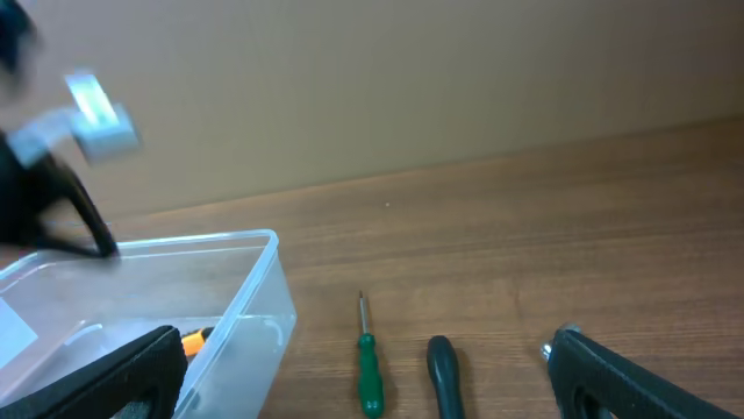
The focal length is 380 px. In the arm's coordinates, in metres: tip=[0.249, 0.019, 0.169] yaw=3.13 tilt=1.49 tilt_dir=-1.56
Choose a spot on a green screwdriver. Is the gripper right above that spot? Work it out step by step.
Green screwdriver: pixel (370, 378)
Going straight down, the gripper lands: below the picture
Error right in the picture: about -0.036 m
Error up in the picture: about 0.119 m
Picture right, in the arm's axes = (cos(yaw), sin(yaw)) = (cos(3.13), sin(3.13)) = (-1.000, 0.012)
Picture up, in the arm's axes = (-sin(yaw), cos(yaw)) = (-0.012, -1.000)
Move = error right * picture right + error up * picture up = -0.036 * (-1.000, 0.012) + 0.119 * (-0.012, -1.000) = (0.035, -0.119) m
Target = tip + move = (0.249, 0.019) + (0.035, -0.119) = (0.284, -0.100) m
Length of the move = sqrt(0.035^2 + (-0.119)^2) = 0.124 m
Lined up (within 0.02 m)? 0.124 >= 0.02, so no
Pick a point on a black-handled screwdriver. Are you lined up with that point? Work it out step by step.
Black-handled screwdriver: pixel (440, 350)
Going straight down, the gripper lands: below the picture
Error right in the picture: about 0.019 m
Error up in the picture: about 0.134 m
Picture right, in the arm's axes = (cos(yaw), sin(yaw)) = (cos(3.13), sin(3.13)) = (-1.000, 0.012)
Picture up, in the arm's axes = (-sin(yaw), cos(yaw)) = (-0.012, -1.000)
Move = error right * picture right + error up * picture up = 0.019 * (-1.000, 0.012) + 0.134 * (-0.012, -1.000) = (-0.021, -0.134) m
Target = tip + move = (0.249, 0.019) + (-0.021, -0.134) = (0.228, -0.115) m
Length of the move = sqrt((-0.021)^2 + (-0.134)^2) = 0.136 m
Lined up (within 0.02 m)? 0.136 >= 0.02, so no
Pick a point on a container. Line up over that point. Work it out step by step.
Container: pixel (192, 283)
Going straight down, the gripper lands: below the picture
Error right in the picture: about -0.214 m
Error up in the picture: about 0.228 m
Picture right, in the arm's axes = (cos(yaw), sin(yaw)) = (cos(3.13), sin(3.13)) = (-1.000, 0.012)
Picture up, in the arm's axes = (-sin(yaw), cos(yaw)) = (-0.012, -1.000)
Move = error right * picture right + error up * picture up = -0.214 * (-1.000, 0.012) + 0.228 * (-0.012, -1.000) = (0.211, -0.231) m
Target = tip + move = (0.249, 0.019) + (0.211, -0.231) = (0.460, -0.212) m
Length of the move = sqrt(0.211^2 + (-0.231)^2) = 0.313 m
Lined up before moving (within 0.02 m)? 0.313 >= 0.02, so no
